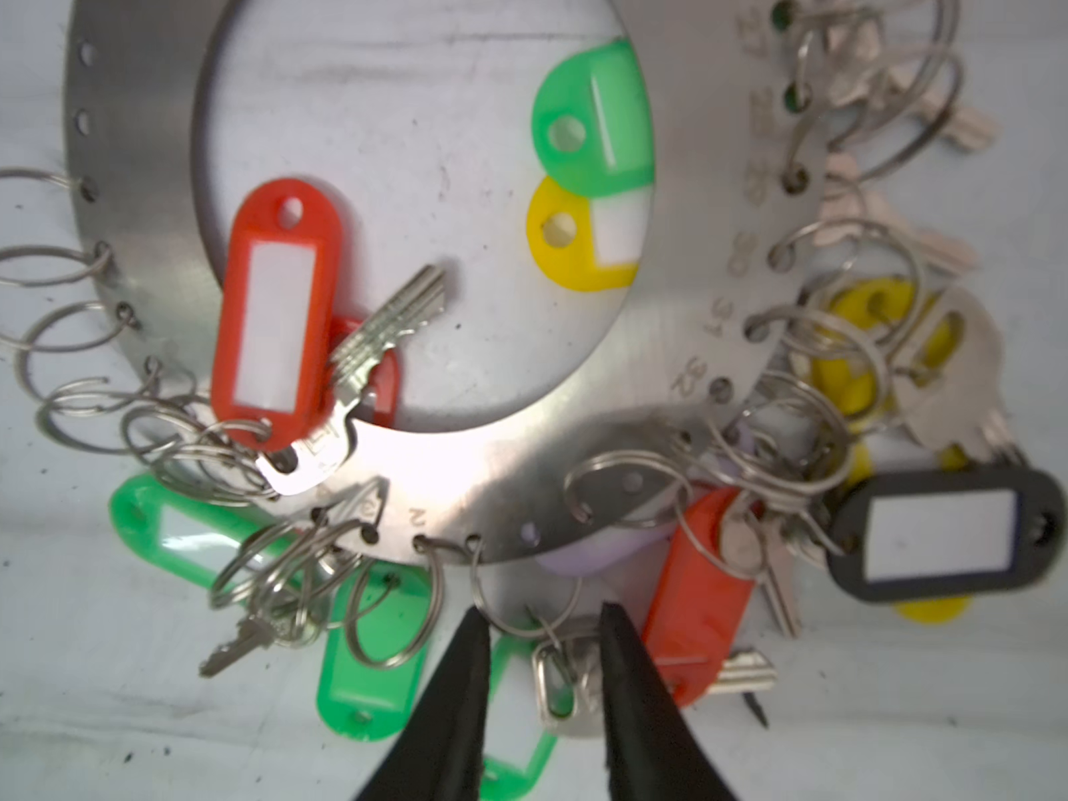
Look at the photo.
Question: How wide is the green tag near (591, 115), so I know how far to open the claw?
a) 4.3 centimetres
b) 2.0 centimetres
Answer: b) 2.0 centimetres

Question: Where along the depth axis is the silver key near (418, 304), counting from the camera?
a) 5.3 centimetres
b) 1.8 centimetres
c) 8.9 centimetres
d) 3.1 centimetres
Answer: c) 8.9 centimetres

Question: Compute the depth of the yellow tag near (560, 221) in camera coordinates.
a) 5.6 centimetres
b) 8.4 centimetres
Answer: b) 8.4 centimetres

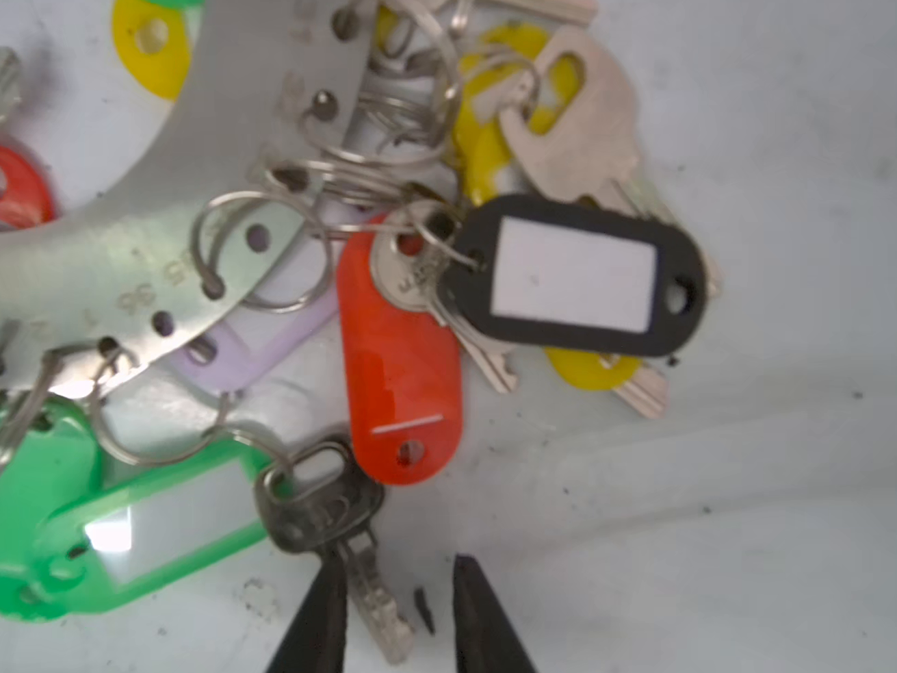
Question: How wide is the yellow tag near (150, 41), so I know how far to open the claw (centimeters)?
Answer: 1.4 centimetres

Question: Where along the depth axis is the silver key near (579, 161), counting from the camera?
a) 3.8 centimetres
b) 7.8 centimetres
c) 0.9 centimetres
d) 1.8 centimetres
Answer: b) 7.8 centimetres

Question: Compute the depth of the yellow tag near (150, 41) in camera coordinates.
a) 3.7 centimetres
b) 16.7 centimetres
c) 7.8 centimetres
Answer: c) 7.8 centimetres

